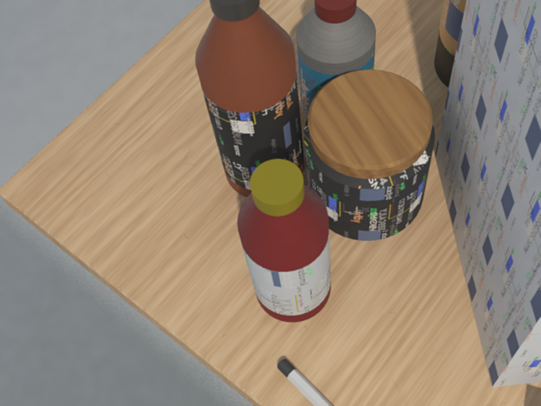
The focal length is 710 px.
Q: depth of the bottle at (x=249, y=90)
A: About 45 cm.
Q: How much extra depth does the point at (x=440, y=55) have over the point at (x=266, y=221)?
A: About 18 cm.
Q: Estimate the camera's range to the jar at (x=369, y=152).
A: About 46 cm.
Q: Range to the point at (x=466, y=318)?
A: About 50 cm.
